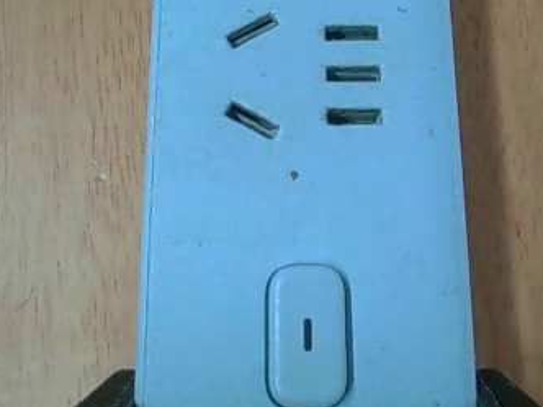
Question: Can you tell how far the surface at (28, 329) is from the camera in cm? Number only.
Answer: 11.2

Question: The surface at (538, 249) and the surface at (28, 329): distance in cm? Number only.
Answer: 8.9

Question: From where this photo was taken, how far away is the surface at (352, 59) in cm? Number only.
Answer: 9.1

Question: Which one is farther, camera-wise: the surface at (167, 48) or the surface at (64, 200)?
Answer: surface at (64, 200)

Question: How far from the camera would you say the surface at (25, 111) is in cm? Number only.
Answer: 12.1

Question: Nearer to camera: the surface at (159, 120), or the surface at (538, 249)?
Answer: surface at (159, 120)

